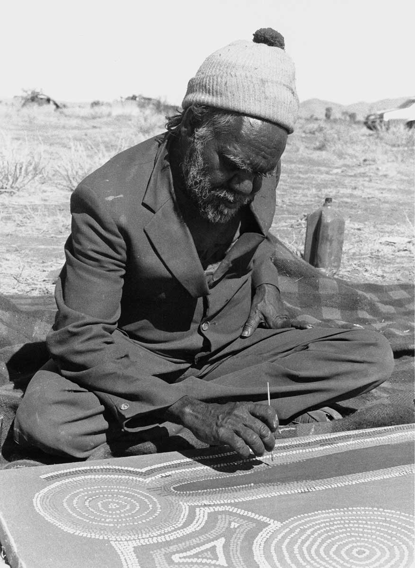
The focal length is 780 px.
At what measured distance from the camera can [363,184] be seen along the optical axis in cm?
1092

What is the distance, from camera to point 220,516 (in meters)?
2.48

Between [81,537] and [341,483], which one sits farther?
[341,483]

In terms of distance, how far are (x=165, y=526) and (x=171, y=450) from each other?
2.47ft

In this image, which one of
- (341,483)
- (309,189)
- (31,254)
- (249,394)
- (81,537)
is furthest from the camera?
(309,189)

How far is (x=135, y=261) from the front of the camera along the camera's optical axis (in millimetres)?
3107

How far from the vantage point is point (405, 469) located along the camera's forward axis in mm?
2908

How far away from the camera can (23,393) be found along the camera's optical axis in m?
3.71

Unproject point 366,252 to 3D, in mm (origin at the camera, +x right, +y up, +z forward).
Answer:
(1445, 286, 7133)

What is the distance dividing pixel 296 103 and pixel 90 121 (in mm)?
13209

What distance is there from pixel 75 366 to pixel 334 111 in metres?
51.7

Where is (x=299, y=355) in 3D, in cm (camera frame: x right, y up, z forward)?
(41, -32, 350)

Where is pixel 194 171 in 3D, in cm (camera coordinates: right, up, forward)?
(-5, 43, 301)

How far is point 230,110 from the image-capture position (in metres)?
2.93

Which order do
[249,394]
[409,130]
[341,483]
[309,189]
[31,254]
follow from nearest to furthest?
[341,483]
[249,394]
[31,254]
[309,189]
[409,130]

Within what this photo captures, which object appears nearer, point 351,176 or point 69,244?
point 69,244

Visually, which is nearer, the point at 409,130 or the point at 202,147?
the point at 202,147

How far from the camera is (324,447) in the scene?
3.11 m

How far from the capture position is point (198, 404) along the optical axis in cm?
290

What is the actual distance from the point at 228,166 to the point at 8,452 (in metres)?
1.48

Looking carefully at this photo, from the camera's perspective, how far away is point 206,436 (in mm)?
2791

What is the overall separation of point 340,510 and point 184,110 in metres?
1.65

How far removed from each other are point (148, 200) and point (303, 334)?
3.41ft
